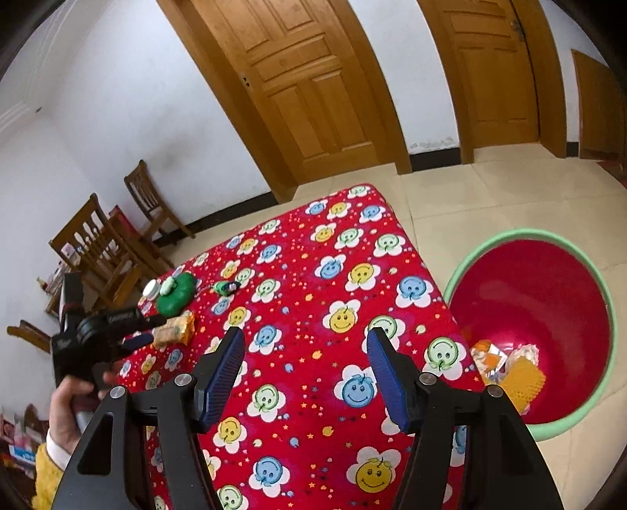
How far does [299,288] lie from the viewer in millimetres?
280

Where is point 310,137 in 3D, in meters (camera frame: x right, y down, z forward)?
(0.018, -0.913, 1.516)

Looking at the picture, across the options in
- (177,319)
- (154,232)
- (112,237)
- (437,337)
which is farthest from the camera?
(154,232)

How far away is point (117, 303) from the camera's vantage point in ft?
3.413

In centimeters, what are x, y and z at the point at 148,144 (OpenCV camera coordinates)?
(-128.5, -99.1, 145.0)

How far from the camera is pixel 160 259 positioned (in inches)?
70.03

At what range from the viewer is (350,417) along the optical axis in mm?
159

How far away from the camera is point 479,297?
272 mm

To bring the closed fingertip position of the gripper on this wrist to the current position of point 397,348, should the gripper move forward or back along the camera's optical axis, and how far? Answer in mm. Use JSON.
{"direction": "forward", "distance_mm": 52}

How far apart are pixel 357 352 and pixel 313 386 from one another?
48 millimetres

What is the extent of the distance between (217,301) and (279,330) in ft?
0.437

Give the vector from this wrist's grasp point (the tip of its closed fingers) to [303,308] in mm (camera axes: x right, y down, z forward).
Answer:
(-6, 7, 129)

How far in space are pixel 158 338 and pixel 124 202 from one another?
8.120ft

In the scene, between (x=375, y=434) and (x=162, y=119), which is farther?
(x=162, y=119)

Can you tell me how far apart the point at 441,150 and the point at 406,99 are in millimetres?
385

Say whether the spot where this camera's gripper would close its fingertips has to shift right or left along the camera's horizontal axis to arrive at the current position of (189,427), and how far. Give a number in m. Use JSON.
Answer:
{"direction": "left", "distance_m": 0.035}

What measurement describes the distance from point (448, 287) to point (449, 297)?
11mm

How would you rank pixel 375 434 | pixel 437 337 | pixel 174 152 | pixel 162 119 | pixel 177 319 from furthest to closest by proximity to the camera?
pixel 174 152 > pixel 162 119 > pixel 177 319 > pixel 437 337 > pixel 375 434

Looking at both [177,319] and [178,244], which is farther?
[178,244]

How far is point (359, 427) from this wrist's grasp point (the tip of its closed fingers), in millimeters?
94

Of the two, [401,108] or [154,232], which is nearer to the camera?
[401,108]

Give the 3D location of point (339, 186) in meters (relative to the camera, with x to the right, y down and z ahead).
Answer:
(0.215, -0.551, 1.576)

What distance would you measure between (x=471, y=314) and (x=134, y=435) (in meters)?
0.382

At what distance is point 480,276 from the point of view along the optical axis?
25.3 centimetres

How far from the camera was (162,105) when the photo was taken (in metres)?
1.199

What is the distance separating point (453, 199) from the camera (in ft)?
3.467

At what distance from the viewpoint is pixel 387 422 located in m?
0.144
